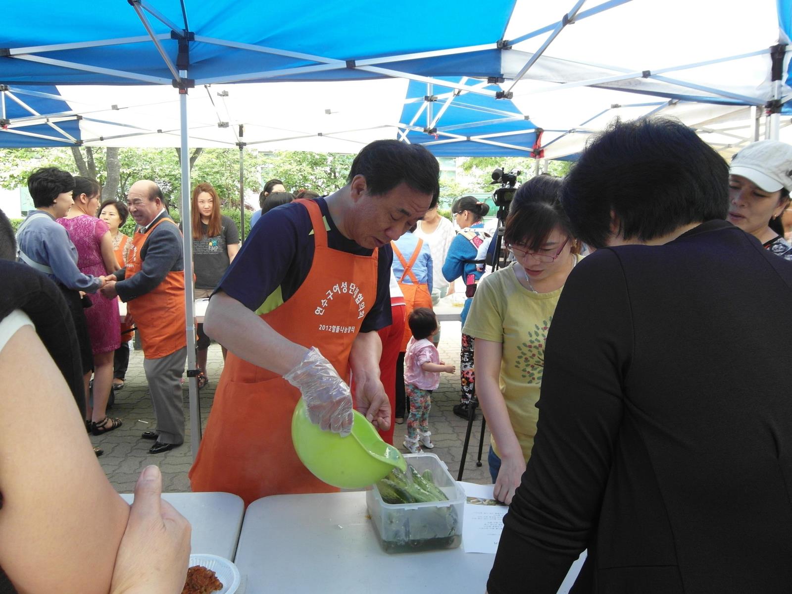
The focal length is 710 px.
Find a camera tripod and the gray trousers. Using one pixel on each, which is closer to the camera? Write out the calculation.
Camera tripod: pixel (473, 398), depth: about 362.1 cm
Gray trousers: pixel (167, 395), depth: about 410.5 cm
Comparison: 362.1 < 410.5
Closer to the camera: camera tripod
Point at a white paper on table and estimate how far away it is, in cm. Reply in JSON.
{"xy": [481, 518], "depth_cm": 180.0}
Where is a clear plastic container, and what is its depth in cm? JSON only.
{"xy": [420, 514], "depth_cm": 165.3}
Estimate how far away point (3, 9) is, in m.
3.12
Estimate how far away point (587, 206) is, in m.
1.31
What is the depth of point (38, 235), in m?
3.86
